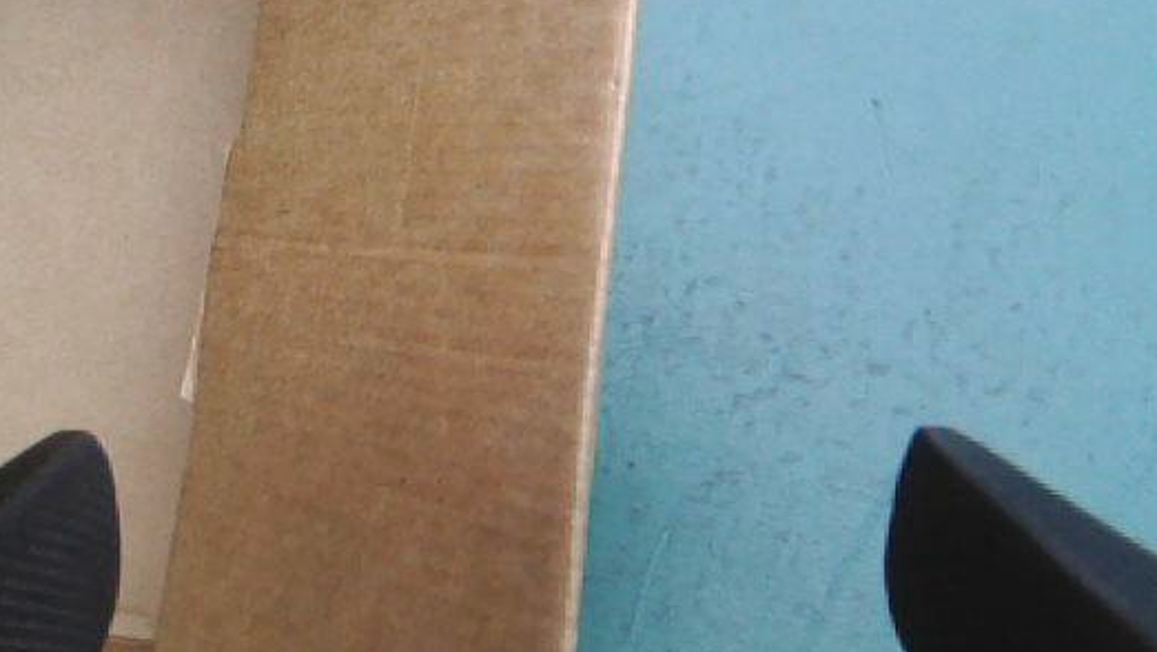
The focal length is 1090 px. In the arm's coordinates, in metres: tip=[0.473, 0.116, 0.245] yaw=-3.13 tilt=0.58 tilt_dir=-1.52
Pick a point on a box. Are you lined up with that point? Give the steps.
Box: pixel (12, 80)
Spot straight below the gripper: (503, 480)
Offset right in the image ≈ -0.136 m
Offset up in the image ≈ 0.104 m
Image right, in the arm's axes = (cos(yaw), sin(yaw)) = (cos(-3.13), sin(-3.13)) = (-1.000, -0.012)
Image up, in the arm's axes = (-sin(yaw), cos(yaw)) = (0.012, -1.000)
Move = offset right · image right + offset up · image up = -0.136 · (-1.000, -0.012) + 0.104 · (0.012, -1.000) = (0.137, -0.102) m
New position = tip + move = (0.473, 0.116) + (0.137, -0.102) = (0.610, 0.014) m
Length of the move = √(0.137² + (-0.102)²) = 0.171 m
Lined up (within 0.02 m)? 0.171 ≥ 0.02, so no
